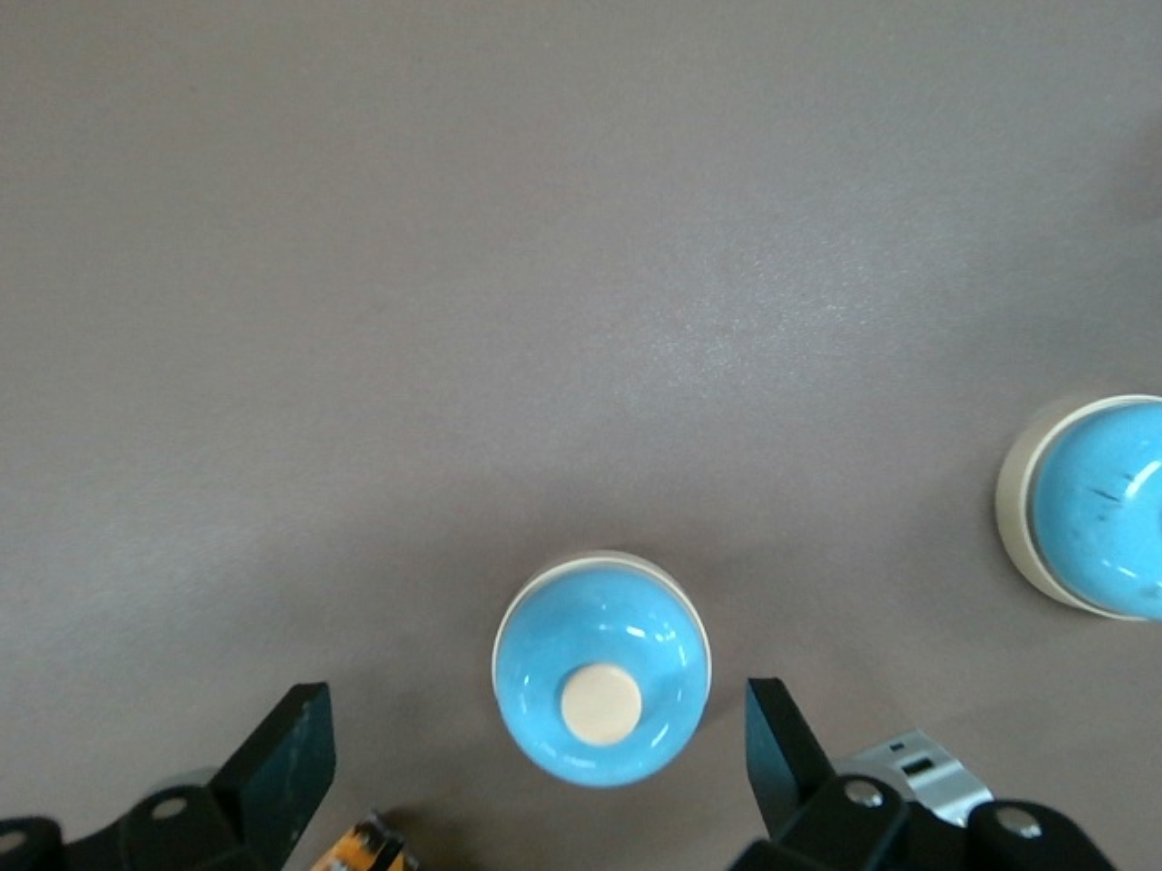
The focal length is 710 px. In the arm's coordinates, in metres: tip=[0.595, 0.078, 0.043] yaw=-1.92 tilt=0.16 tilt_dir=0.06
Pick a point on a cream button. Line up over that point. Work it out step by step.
Cream button: at (600, 699)
Going straight down, the gripper lands at: (546, 673)
Error right in the picture ≈ 0.014 m
Error up in the picture ≈ -0.006 m
Picture right, in the arm's axes = (cos(yaw), sin(yaw)) = (cos(-1.92), sin(-1.92)) = (-0.342, -0.940)
Picture up, in the arm's axes = (-sin(yaw), cos(yaw)) = (0.940, -0.342)
Move = error right · picture right + error up · picture up = 0.014 · (-0.342, -0.940) + (-0.006) · (0.940, -0.342) = (-0.010, -0.011) m
Target = tip + move = (0.595, 0.078) + (-0.010, -0.011) = (0.585, 0.067) m
Length of the move = √((-0.010)² + (-0.011)²) = 0.015 m
Already lined up (within 0.02 m)? 0.015 < 0.02, so yes
